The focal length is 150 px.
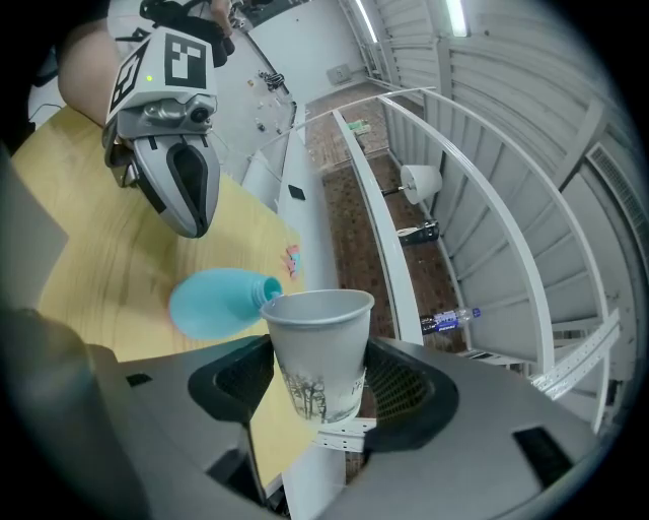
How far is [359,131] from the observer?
85.4 cm

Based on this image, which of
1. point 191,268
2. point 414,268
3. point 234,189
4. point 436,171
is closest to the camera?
point 191,268

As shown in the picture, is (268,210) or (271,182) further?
(271,182)

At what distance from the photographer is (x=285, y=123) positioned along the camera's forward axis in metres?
2.529

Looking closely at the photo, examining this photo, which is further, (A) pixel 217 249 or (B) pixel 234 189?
(B) pixel 234 189

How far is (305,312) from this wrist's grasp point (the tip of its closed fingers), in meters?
0.016

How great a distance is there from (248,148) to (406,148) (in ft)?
5.173

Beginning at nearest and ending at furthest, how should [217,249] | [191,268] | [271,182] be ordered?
1. [191,268]
2. [217,249]
3. [271,182]

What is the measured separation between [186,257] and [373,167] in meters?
1.784

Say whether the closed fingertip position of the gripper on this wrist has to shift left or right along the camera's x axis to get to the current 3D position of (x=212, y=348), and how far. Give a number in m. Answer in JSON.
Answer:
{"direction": "left", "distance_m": 0.047}

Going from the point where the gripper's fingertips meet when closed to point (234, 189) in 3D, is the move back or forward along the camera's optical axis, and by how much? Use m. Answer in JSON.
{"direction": "forward", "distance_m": 0.170}

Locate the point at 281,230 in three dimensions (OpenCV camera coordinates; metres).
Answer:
(-0.110, -0.083, 0.406)

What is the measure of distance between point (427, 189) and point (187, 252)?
91.9 centimetres

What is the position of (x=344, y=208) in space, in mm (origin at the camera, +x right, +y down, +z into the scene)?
(212, -487, 1390)

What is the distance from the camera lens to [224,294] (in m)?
0.109

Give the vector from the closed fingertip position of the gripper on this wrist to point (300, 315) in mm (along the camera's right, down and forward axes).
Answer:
(-8, -13, 2)

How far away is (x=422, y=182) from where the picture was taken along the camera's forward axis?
0.619m

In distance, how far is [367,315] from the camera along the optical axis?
0.073 metres

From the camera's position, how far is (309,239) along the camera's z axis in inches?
33.38

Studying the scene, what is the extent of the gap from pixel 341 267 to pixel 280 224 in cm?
83.0

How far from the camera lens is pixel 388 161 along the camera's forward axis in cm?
138.5

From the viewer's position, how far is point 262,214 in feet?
1.137

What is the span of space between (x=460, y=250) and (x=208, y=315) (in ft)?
3.473

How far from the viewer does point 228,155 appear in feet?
3.656

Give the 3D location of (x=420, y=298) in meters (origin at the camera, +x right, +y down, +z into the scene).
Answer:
(0.641, 0.245, 0.882)

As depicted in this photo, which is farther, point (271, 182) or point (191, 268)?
point (271, 182)

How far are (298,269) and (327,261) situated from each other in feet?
1.945
